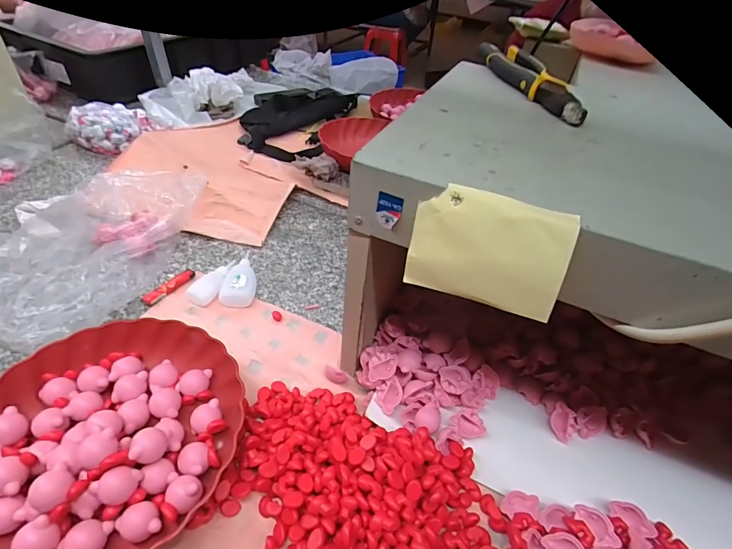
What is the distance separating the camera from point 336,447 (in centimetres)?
36.4

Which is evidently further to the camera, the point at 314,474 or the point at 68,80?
the point at 68,80

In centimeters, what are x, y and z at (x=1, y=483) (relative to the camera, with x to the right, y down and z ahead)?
(-29.6, 16.9, 31.3)

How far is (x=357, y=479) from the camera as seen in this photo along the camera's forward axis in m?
0.346

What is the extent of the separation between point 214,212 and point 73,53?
0.629m

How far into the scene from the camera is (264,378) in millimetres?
455

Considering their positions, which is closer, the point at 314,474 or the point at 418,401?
the point at 314,474

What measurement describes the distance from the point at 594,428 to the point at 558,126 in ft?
1.016

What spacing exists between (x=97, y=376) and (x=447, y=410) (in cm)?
37.5

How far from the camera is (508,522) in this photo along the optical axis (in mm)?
350

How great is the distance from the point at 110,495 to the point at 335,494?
18.6cm

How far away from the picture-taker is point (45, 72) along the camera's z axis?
94.8cm

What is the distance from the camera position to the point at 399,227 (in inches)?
11.43

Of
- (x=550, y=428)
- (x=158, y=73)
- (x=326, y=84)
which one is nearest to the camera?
(x=550, y=428)

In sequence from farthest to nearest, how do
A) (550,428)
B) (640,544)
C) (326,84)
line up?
1. (326,84)
2. (550,428)
3. (640,544)

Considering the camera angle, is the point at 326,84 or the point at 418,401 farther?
the point at 326,84

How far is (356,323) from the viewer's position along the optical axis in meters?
0.392

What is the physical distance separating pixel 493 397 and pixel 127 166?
66.8 cm

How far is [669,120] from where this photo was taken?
0.472m

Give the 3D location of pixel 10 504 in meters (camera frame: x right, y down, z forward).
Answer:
(-0.291, 0.188, 0.316)

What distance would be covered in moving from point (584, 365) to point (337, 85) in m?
2.032

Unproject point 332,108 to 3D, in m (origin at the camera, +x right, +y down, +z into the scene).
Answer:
(-0.088, -0.433, 1.009)

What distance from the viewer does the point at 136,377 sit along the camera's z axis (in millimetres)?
404
